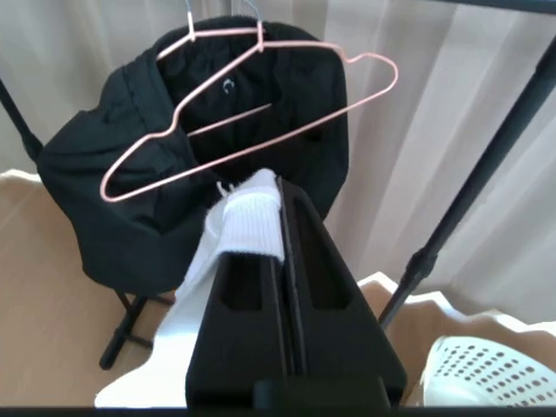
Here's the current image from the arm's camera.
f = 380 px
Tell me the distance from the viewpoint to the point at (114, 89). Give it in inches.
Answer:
17.3 in
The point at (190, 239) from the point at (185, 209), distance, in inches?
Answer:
1.9 in
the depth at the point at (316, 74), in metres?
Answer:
0.571 m
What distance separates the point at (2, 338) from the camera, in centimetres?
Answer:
124.0 cm
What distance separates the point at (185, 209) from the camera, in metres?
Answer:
0.558 m
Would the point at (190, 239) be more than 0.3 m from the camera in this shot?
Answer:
yes
